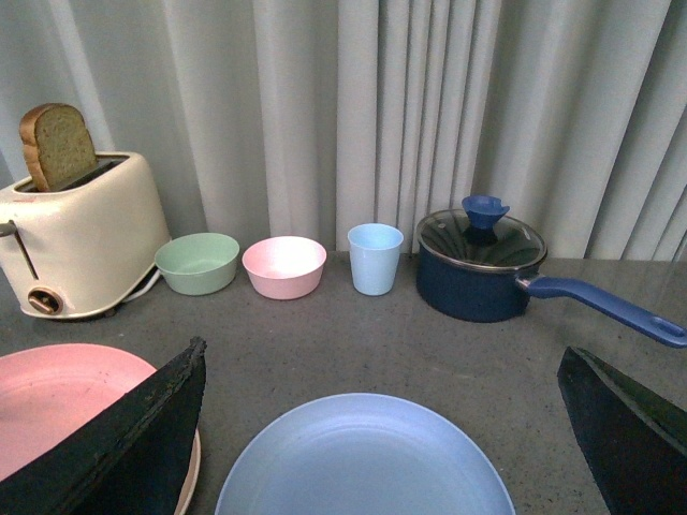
If I flick the pink plate at column 56, row 386 sideways toward whichever left-or-right border of the image is closest, does it go left or right?
left
Within the frame, could more equal-width items be lined up side by side to the left of the pot at column 483, row 256 than to its right?
yes
